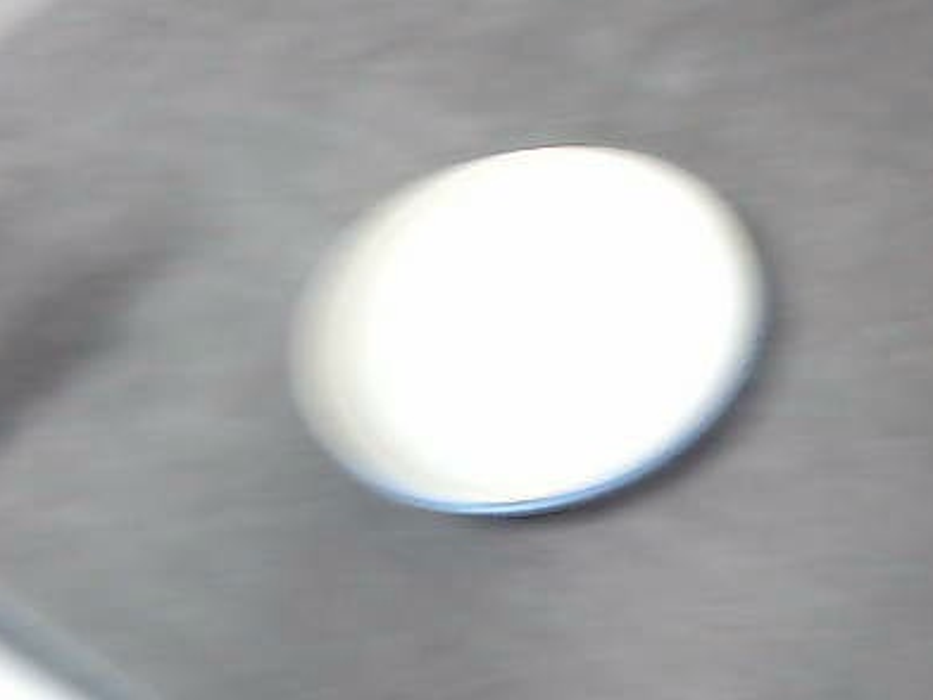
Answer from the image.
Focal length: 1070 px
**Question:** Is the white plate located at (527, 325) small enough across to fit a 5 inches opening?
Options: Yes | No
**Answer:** No

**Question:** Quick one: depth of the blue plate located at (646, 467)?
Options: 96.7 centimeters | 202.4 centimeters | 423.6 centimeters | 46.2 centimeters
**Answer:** 46.2 centimeters

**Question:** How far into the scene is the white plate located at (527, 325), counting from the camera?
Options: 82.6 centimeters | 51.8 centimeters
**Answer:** 51.8 centimeters

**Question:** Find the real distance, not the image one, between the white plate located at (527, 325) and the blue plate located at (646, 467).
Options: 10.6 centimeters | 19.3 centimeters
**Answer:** 10.6 centimeters

